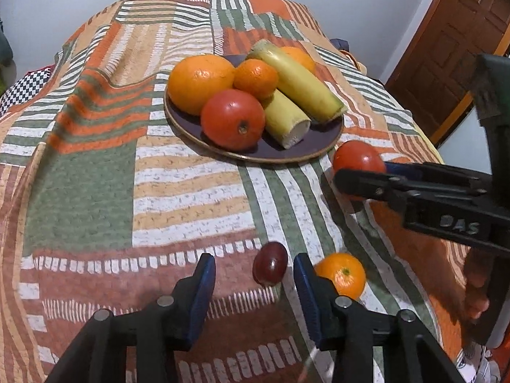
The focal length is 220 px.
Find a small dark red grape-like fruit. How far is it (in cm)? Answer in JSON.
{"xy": [270, 263], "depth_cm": 12.6}
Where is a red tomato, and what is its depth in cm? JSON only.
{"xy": [354, 154], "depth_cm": 14.9}
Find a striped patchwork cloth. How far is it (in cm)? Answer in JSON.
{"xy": [91, 206], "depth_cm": 13.4}
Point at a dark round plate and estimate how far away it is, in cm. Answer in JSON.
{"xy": [322, 138], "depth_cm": 20.3}
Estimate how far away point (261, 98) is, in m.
0.17
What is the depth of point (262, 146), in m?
0.19
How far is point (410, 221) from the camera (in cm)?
8.9
